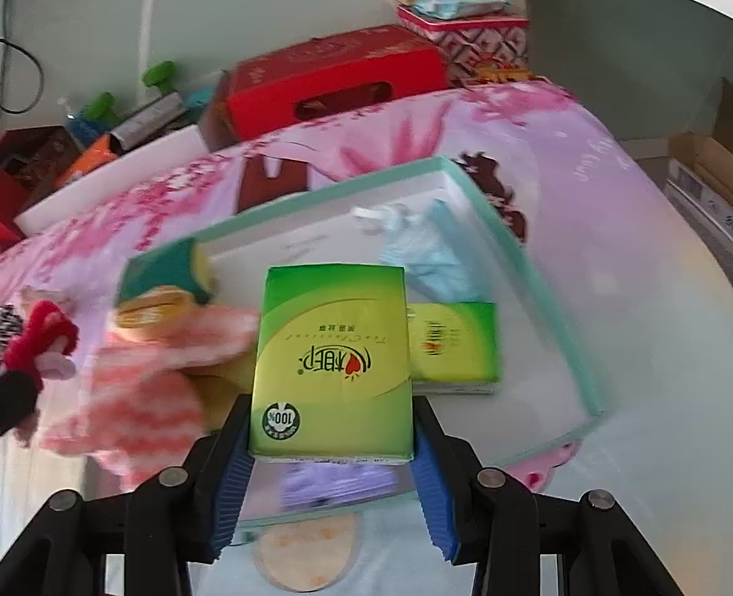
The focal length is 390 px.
- Need to know how much deeper the point at (x=567, y=253) is than the point at (x=348, y=374). Report lengths in cm. Roughly is fine. Write numbers in words.
- fourteen centimetres
- Need to know how much deeper the point at (x=217, y=34) is than the point at (x=390, y=352). Report lengths in cm. Roughly is fine. Write numbers in words.
- forty-nine centimetres
- Need to know how much deeper the point at (x=199, y=452) is than the point at (x=105, y=526). Report lengths in cm. Roughly is fine. Write numbers in words.
- three centimetres
- Let me know the depth of the point at (x=143, y=503). Report lengths in cm. Roughly is fine. Write numbers in words.
- six centimetres
- Find the distance between the point at (x=567, y=253) and the point at (x=199, y=452). Report lengths in cm. Roughly is fine. Write numbers in words.
- twenty-six centimetres
